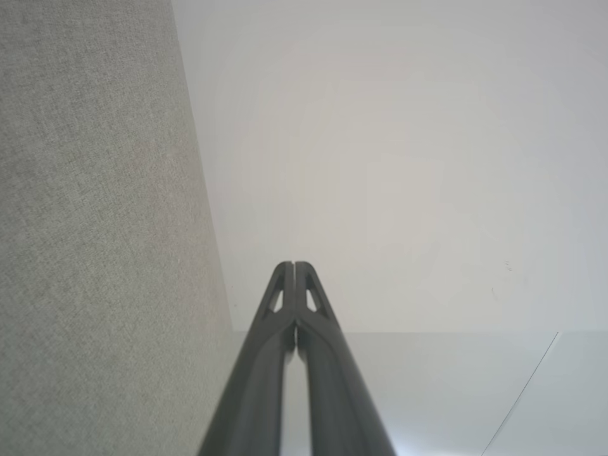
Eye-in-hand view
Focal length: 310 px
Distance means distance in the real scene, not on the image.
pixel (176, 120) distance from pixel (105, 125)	12 centimeters
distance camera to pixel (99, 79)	19 centimeters
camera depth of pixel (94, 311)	19 centimeters
